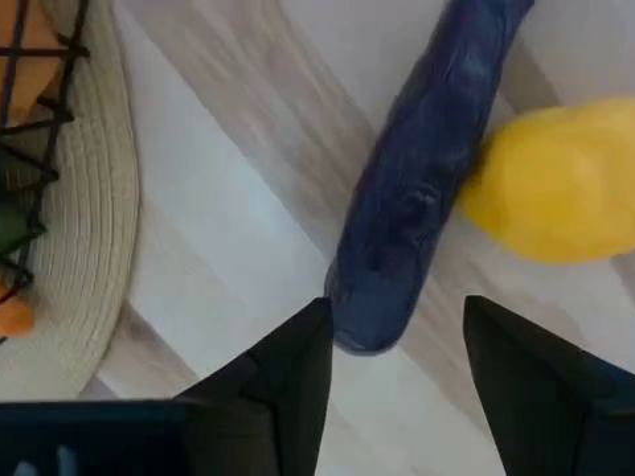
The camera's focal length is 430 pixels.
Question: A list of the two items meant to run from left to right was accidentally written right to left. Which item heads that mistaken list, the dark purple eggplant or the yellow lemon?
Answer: The yellow lemon.

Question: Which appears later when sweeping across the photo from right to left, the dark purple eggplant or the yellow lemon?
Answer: The dark purple eggplant.

